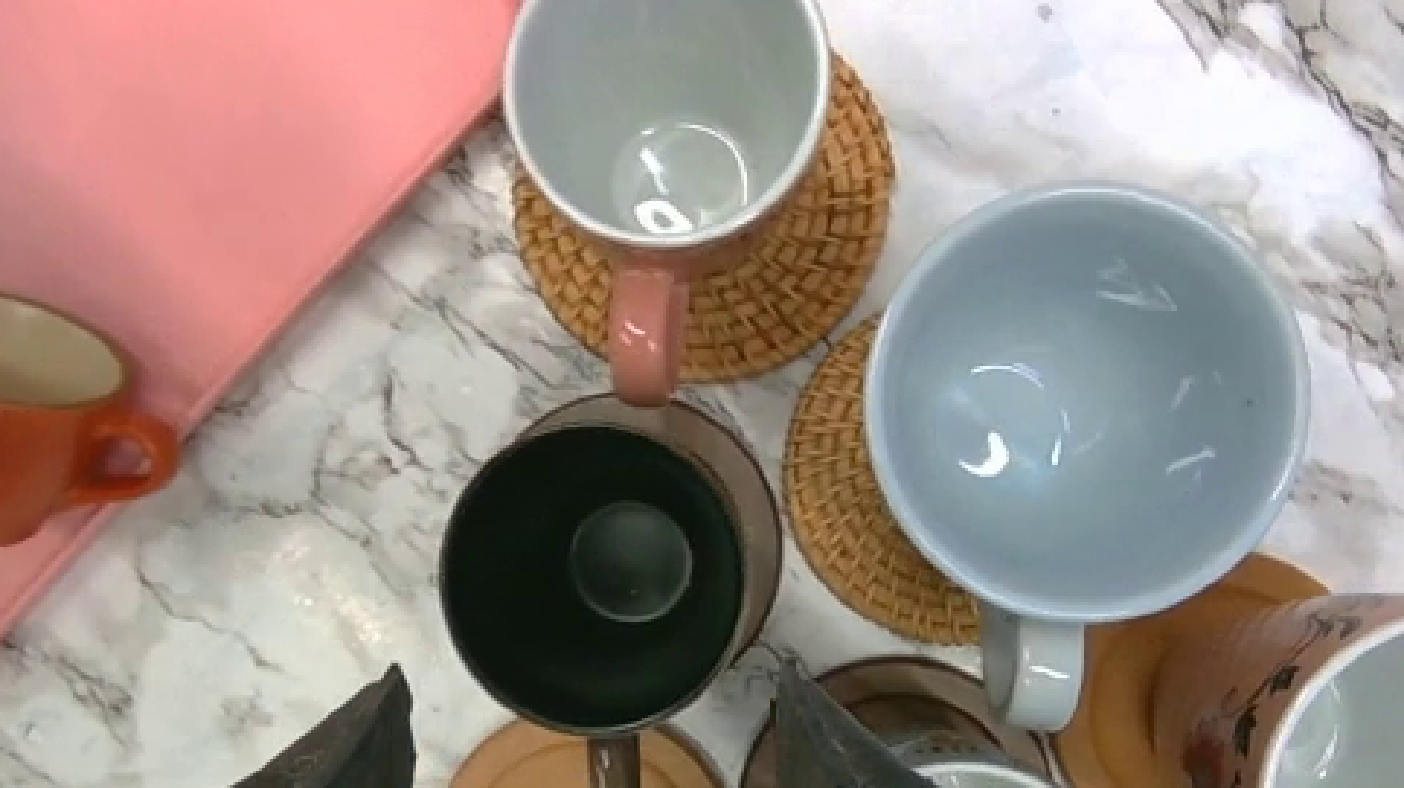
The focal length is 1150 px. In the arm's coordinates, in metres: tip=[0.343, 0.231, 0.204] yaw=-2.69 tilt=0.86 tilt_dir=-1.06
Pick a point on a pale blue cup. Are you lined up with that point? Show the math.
Pale blue cup: pixel (1085, 396)
Spot straight below the gripper: (663, 623)
Offset right in the image ~ 0.104 m
Offset up in the image ~ 0.055 m
Image right, in the arm's axes = (cos(yaw), sin(yaw)) = (cos(-2.69), sin(-2.69)) = (-0.900, -0.436)
Image up, in the arm's axes = (-sin(yaw), cos(yaw)) = (0.436, -0.900)
Move = offset right * image right + offset up * image up = 0.104 * (-0.900, -0.436) + 0.055 * (0.436, -0.900) = (-0.070, -0.095) m
Target = tip + move = (0.343, 0.231) + (-0.070, -0.095) = (0.273, 0.136) m
Length of the move = sqrt((-0.070)**2 + (-0.095)**2) = 0.118 m
Lined up (within 0.02 m)? 0.118 >= 0.02, so no
